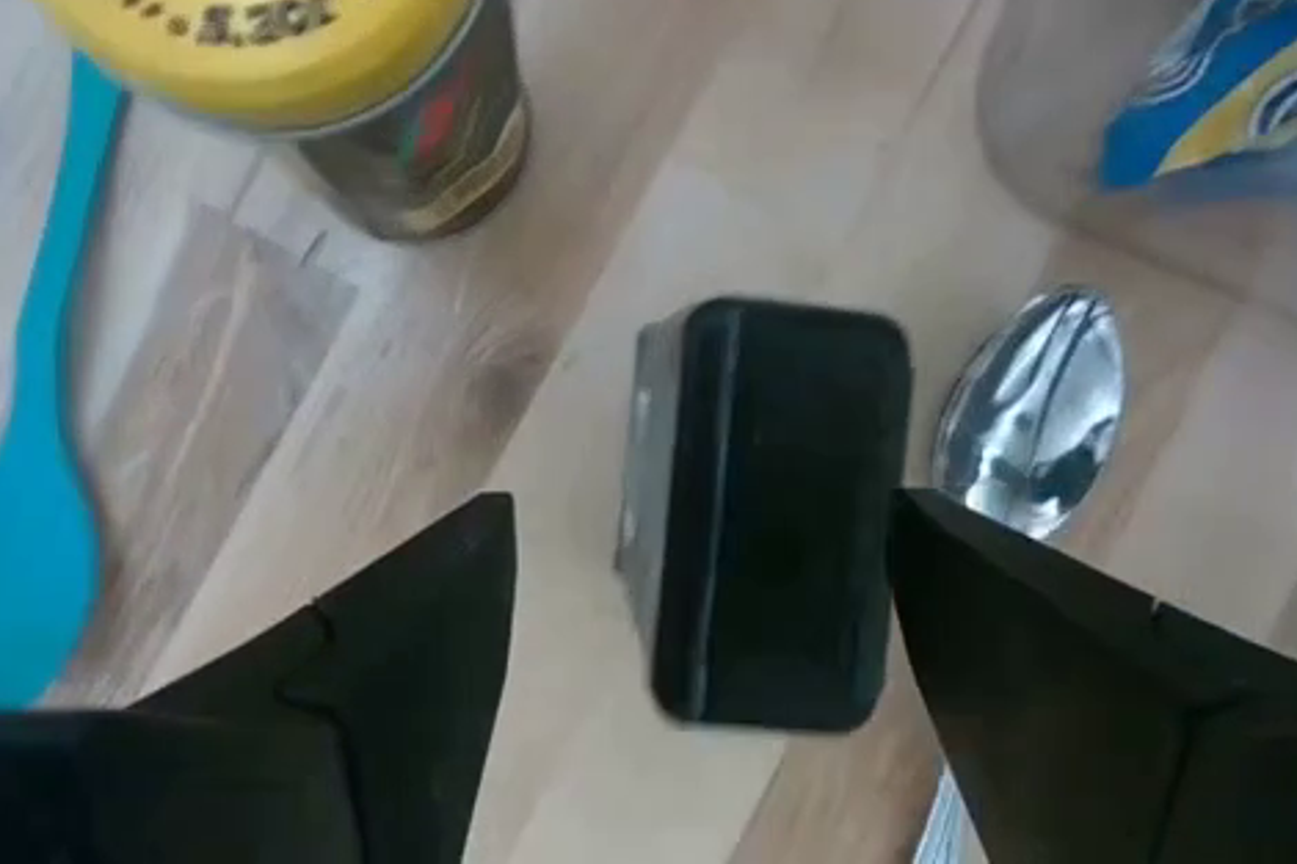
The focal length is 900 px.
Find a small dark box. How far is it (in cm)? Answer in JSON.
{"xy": [774, 382], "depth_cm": 11.6}
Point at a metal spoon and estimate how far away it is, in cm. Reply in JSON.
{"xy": [1036, 398], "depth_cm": 18.2}
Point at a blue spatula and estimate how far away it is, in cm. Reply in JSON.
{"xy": [1, 589], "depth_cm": 18.0}
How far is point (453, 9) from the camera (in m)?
0.10
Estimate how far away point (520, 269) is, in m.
0.20
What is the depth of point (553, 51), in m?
0.20
